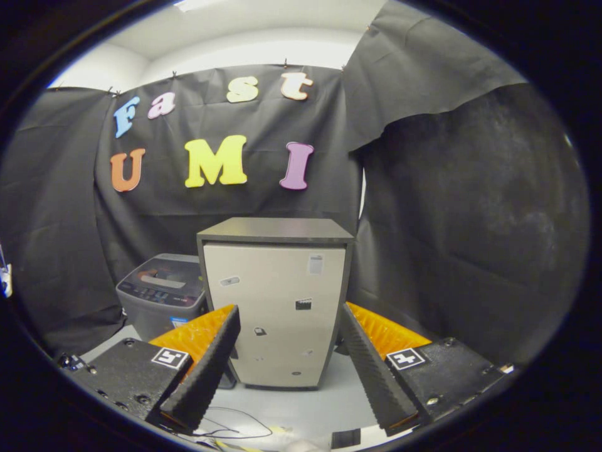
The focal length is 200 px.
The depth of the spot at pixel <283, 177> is 41.8 inches.
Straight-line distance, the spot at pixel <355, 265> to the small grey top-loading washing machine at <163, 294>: 36.5 inches.
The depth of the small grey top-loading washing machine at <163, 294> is 20.2 inches.
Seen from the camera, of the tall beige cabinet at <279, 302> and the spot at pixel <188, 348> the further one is the tall beige cabinet at <279, 302>.
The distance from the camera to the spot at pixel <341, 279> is 19.1 inches.
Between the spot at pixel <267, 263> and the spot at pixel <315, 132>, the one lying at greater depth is the spot at pixel <315, 132>.
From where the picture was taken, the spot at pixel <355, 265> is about 41.6 inches away.
